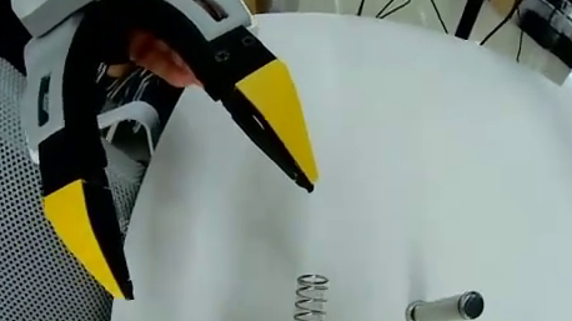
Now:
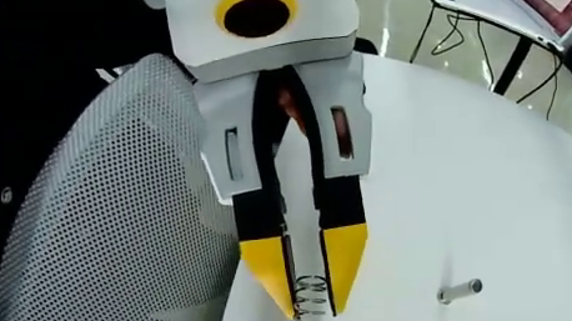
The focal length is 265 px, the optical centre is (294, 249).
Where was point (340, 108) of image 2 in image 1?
moved
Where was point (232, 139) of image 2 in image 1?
moved
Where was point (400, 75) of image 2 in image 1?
[326, 26]
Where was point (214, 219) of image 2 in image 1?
hidden
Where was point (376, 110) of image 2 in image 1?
[293, 62]
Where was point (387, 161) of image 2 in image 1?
[306, 115]
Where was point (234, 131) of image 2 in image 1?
moved
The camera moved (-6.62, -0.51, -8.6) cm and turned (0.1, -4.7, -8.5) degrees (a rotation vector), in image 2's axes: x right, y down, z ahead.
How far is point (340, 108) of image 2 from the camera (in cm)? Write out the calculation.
Same point in image 1: it moved, so can't triangulate
Depth: about 10.6 cm
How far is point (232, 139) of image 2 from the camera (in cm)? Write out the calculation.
Same point in image 1: it moved, so can't triangulate
Depth: about 11.1 cm
